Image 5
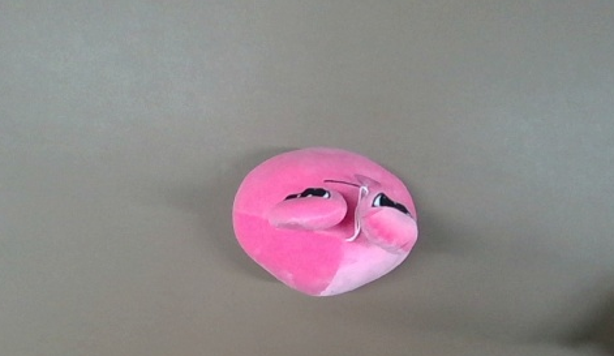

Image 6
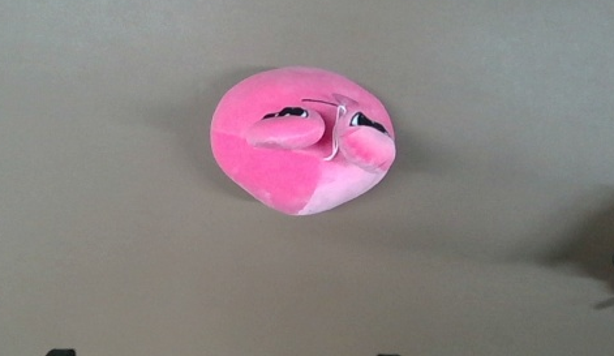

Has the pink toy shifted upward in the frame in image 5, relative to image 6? no
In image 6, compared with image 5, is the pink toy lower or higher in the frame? higher
